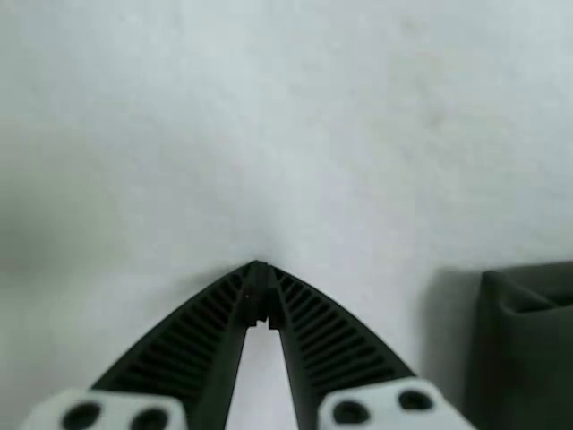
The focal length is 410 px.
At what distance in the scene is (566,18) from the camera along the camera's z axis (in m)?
0.10

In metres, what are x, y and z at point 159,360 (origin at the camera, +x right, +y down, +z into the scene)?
(-0.024, 0.031, 0.084)

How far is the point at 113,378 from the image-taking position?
80 mm

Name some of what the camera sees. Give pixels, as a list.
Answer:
- dark shirt (528, 349)
- bare white table (286, 116)

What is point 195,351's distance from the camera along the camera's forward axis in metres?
0.09

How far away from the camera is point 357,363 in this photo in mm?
84

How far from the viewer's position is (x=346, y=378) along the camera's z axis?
0.08 m

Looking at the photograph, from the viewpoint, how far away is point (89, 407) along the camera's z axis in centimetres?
6.7

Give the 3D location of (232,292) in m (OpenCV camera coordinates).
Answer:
(-0.013, 0.023, 0.113)

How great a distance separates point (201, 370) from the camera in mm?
85

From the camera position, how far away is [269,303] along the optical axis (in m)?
0.12
